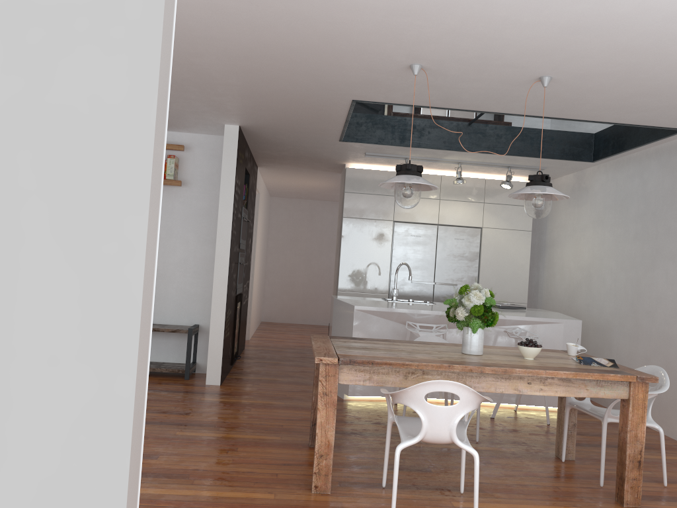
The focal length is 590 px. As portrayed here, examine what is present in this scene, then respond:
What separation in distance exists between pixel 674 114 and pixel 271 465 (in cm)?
378

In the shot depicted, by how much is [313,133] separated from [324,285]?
628cm

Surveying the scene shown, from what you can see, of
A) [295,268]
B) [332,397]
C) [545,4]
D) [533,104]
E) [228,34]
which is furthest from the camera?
[295,268]

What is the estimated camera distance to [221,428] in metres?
4.20

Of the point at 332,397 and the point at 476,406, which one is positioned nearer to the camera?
the point at 476,406

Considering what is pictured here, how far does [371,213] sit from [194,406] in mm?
3426

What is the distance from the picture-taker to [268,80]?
418 cm

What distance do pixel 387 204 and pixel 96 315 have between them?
6199mm

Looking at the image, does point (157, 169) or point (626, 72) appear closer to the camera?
point (157, 169)

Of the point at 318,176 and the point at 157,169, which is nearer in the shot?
the point at 157,169

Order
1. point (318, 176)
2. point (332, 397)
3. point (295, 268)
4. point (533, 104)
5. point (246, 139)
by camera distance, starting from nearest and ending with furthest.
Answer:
point (332, 397) < point (533, 104) < point (246, 139) < point (318, 176) < point (295, 268)

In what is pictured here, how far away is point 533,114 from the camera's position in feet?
15.0

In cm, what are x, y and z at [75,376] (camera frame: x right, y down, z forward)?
(-55, 25, 122)

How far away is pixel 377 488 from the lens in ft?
10.7

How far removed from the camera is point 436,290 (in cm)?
732

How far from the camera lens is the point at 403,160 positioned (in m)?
6.88

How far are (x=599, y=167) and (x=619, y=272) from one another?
123 centimetres

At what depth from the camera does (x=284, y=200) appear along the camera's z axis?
11785 millimetres

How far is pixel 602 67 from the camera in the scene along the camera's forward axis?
349cm

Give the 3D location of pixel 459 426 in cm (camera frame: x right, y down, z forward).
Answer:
(65, 93, 316)

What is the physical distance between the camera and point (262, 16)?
3087 mm

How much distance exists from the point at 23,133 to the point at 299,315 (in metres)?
10.7

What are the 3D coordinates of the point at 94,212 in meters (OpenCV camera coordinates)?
(-0.51, -0.09, 1.23)
